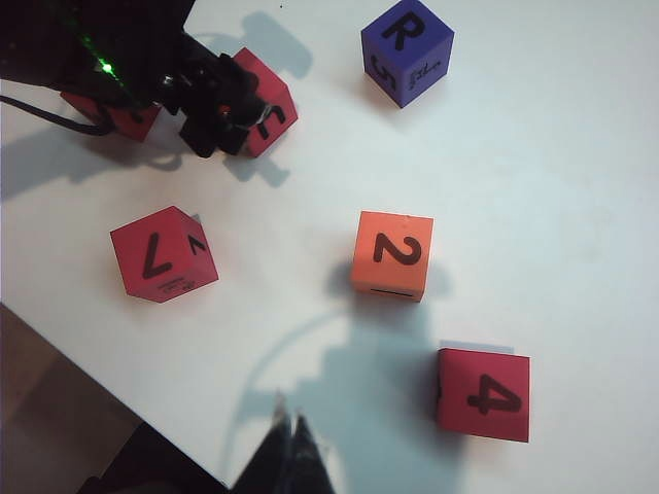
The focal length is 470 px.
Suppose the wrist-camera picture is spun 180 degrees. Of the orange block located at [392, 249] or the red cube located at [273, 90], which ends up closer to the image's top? the orange block
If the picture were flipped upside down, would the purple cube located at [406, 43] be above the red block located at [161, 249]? no
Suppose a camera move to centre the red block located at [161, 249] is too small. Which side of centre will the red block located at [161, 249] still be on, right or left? left
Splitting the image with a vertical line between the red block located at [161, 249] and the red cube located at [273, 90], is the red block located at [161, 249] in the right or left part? left
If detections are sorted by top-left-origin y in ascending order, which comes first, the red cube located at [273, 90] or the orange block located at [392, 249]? the red cube
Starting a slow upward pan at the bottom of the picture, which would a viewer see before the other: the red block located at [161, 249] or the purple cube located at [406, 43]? the red block
